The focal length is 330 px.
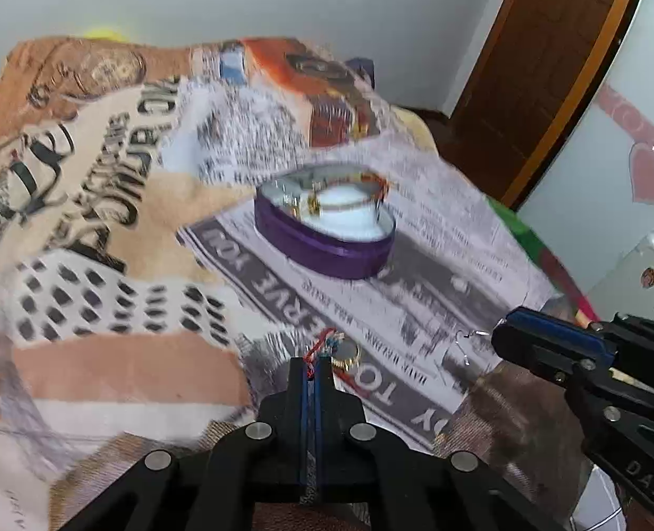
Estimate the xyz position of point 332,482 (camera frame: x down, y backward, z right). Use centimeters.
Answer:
(5.1, -6.4, 0.2)

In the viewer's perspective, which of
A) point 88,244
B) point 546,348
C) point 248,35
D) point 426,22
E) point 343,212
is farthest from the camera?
point 426,22

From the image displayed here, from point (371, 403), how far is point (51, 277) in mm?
179

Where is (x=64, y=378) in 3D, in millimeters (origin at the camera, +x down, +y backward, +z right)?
(45, -95, -108)

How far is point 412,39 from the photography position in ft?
4.766

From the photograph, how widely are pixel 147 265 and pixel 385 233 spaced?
148 millimetres

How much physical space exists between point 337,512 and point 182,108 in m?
0.347

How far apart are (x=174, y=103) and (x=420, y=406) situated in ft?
1.134

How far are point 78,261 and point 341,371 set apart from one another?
0.508 ft

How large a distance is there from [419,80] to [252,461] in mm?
2145

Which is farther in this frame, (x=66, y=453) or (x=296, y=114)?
(x=296, y=114)

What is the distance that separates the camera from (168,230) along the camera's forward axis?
0.204 m

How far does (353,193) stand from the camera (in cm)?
23.7

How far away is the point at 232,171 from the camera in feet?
0.882

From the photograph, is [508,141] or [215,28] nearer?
[215,28]

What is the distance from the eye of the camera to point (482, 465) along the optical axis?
0.061 m

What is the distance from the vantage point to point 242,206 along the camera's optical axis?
0.829 ft

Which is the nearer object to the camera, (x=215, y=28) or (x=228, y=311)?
(x=228, y=311)

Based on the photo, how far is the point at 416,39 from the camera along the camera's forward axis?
4.797 feet

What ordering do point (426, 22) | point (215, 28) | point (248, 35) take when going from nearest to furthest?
point (215, 28), point (248, 35), point (426, 22)

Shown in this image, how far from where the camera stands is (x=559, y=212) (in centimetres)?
98.1

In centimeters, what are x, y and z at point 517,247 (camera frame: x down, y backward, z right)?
(-2.2, -30.6, 20.4)

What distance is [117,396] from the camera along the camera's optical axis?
10.0 cm
